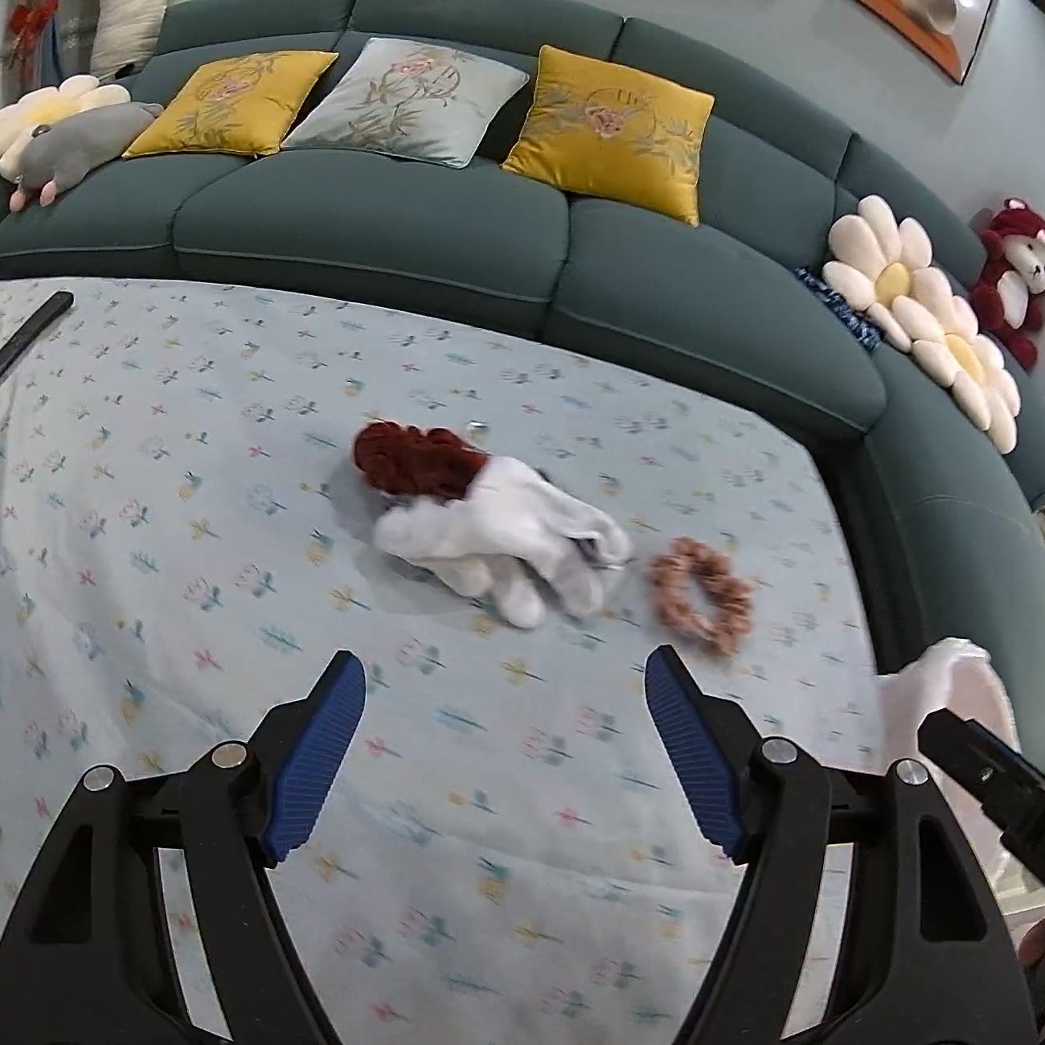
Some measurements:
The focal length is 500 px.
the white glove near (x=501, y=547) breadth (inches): 3.0
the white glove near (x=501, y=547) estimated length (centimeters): 17.0
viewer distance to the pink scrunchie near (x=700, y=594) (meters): 0.299
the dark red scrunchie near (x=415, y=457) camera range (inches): 10.3
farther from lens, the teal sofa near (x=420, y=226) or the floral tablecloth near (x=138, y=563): teal sofa
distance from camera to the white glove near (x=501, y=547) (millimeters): 246
